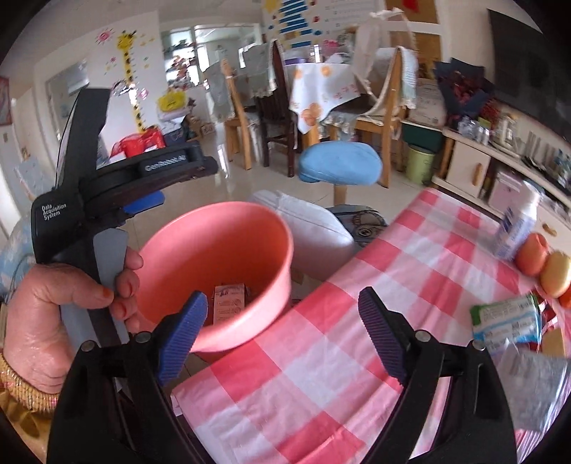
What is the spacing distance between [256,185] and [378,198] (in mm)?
818

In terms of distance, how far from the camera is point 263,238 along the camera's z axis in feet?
1.00

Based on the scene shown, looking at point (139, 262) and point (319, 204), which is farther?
point (319, 204)

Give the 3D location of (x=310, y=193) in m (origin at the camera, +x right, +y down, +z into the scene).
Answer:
(0.173, -0.242, 1.317)

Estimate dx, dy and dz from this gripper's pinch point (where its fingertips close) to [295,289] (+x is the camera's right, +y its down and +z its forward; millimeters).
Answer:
(28, 93, 358)

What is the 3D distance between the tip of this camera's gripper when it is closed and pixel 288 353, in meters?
0.10

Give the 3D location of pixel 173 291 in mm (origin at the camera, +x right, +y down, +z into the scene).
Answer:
(-166, 90, 295)

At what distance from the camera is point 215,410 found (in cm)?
14.5

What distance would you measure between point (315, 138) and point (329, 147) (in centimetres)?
72.6

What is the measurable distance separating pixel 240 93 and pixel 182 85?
6.138 ft

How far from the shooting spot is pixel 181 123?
2.54m

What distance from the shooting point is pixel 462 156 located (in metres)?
0.90

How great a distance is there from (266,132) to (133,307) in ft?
5.41

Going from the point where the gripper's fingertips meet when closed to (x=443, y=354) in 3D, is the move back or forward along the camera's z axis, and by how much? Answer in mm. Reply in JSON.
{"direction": "back", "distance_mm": 75}

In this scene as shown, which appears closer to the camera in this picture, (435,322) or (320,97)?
(435,322)

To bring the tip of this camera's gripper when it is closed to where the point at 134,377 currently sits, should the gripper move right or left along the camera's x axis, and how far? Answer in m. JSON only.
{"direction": "left", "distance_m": 0.049}

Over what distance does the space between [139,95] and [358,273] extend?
331.2cm

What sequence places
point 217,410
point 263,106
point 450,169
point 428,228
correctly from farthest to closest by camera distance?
point 263,106, point 450,169, point 428,228, point 217,410

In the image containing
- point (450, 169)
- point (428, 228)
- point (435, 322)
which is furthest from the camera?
point (450, 169)

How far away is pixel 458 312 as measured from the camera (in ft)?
0.62

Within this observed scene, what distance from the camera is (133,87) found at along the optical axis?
75.95 inches

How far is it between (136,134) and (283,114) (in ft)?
7.55

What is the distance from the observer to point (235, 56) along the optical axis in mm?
3488

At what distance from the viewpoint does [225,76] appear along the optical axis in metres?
1.18

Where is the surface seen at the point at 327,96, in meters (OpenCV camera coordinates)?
(0.258, -0.779, 1.060)

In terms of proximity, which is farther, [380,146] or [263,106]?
[380,146]

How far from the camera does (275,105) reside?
4.012ft
